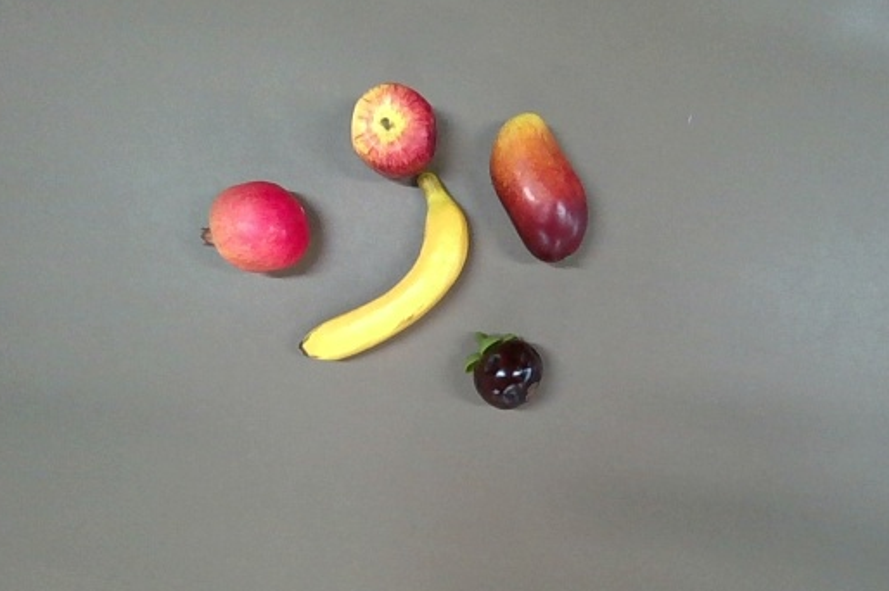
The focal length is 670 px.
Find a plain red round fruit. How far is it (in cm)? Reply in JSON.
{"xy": [260, 227], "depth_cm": 53.8}
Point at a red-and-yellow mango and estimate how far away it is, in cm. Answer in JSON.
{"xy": [540, 187], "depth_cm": 53.2}
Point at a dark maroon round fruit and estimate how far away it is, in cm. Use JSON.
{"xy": [507, 372], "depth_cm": 55.6}
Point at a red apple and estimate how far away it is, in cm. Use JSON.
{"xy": [395, 128], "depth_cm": 52.4}
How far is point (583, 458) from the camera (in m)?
0.615
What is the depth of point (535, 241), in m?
0.550
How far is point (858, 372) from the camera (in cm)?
59.4
